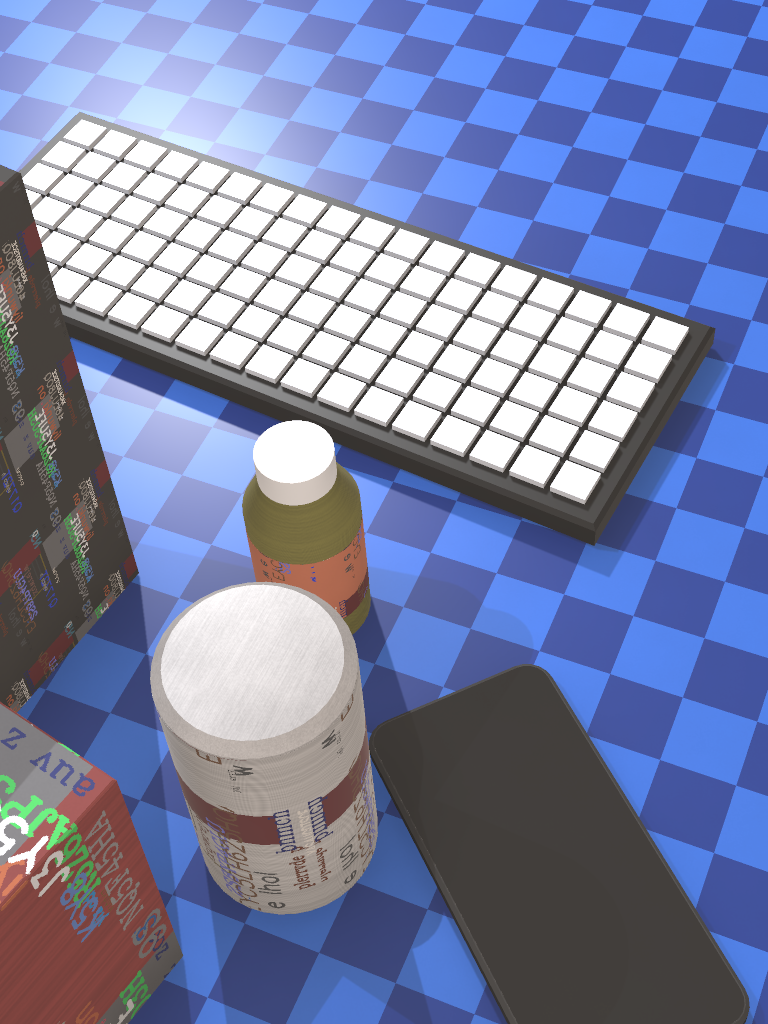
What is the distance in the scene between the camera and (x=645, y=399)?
706 millimetres

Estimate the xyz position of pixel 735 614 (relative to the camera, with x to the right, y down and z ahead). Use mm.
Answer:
(142, 42, 656)

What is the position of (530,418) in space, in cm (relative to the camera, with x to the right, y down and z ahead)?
(6.4, -4.1, 70.3)

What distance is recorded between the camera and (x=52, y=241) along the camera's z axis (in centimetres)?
78.8

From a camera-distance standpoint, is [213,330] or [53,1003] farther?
[213,330]

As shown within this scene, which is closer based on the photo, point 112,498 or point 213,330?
point 112,498

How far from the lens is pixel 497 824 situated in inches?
23.43

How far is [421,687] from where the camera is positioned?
2.107 ft

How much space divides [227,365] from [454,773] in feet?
0.754

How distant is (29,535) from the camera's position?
1.967ft

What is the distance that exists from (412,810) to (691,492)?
7.66 inches

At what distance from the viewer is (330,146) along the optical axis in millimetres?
847

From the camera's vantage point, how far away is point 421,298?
29.71 inches

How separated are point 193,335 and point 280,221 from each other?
0.084 m

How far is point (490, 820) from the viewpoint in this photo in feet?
1.956

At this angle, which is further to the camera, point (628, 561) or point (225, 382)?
point (225, 382)

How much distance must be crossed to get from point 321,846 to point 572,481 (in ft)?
0.683
